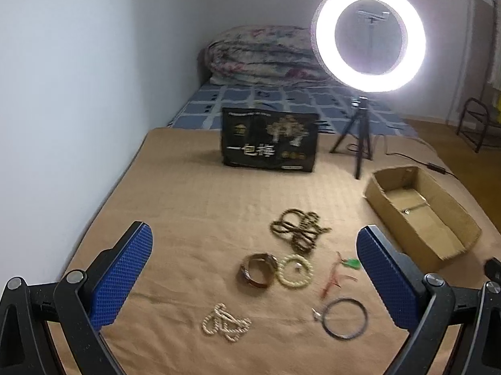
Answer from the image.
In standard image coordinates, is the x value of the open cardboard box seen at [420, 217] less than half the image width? no
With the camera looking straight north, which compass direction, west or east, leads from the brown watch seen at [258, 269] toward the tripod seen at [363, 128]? east
